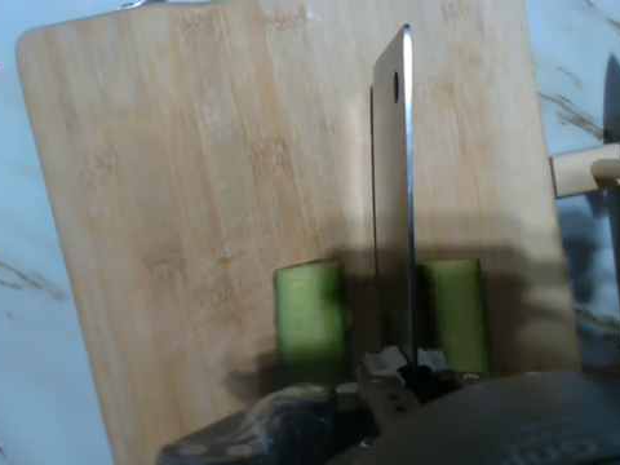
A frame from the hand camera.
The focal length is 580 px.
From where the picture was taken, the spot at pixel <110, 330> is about 0.285 m away.
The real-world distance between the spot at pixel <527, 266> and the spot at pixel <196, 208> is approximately 0.160 m.
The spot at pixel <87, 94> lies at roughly 0.273 m from the camera.
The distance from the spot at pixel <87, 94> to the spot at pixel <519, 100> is 0.201 m.
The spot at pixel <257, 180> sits 0.278 m from the camera.
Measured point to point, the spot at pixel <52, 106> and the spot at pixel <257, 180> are 0.102 m apart.
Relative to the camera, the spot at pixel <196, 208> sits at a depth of 0.279 m.
